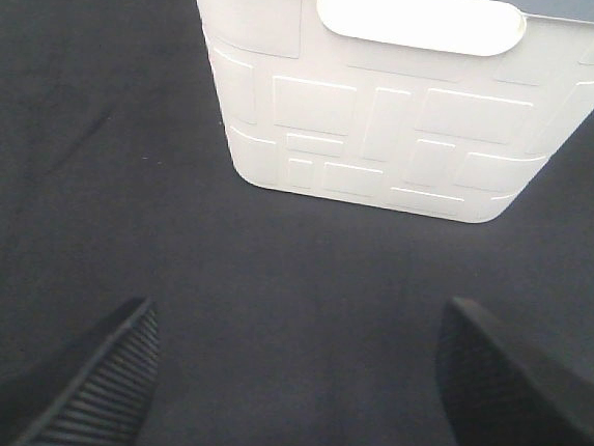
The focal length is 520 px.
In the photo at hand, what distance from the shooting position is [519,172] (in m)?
0.322

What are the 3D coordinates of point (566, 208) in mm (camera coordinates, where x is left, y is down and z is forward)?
(-205, -11, 398)

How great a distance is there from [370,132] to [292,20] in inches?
3.60

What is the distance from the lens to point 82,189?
0.389 meters

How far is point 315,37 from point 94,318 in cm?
22.3

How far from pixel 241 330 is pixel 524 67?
0.222 metres

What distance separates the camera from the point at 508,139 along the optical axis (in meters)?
0.294

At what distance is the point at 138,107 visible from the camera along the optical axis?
43.6 centimetres

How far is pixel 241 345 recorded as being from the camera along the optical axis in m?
0.331

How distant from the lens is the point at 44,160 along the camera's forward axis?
402mm

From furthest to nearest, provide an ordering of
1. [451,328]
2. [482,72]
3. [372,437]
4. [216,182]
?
[216,182]
[372,437]
[482,72]
[451,328]

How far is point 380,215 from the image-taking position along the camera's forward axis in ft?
1.270

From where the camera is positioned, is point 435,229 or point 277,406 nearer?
point 277,406

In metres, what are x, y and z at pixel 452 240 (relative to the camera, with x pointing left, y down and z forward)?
(-0.113, 0.012, 0.378)

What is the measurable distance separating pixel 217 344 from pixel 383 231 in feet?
0.465

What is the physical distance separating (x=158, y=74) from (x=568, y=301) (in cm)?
37.2

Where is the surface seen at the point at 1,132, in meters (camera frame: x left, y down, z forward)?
(0.235, -0.072, 0.415)

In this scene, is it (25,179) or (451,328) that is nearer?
(451,328)

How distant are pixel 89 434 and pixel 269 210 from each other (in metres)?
0.305

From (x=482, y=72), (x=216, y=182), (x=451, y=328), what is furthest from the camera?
(x=216, y=182)

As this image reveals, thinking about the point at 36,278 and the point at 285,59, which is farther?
the point at 36,278

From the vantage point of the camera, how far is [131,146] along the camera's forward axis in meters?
0.413

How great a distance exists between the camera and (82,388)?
81mm
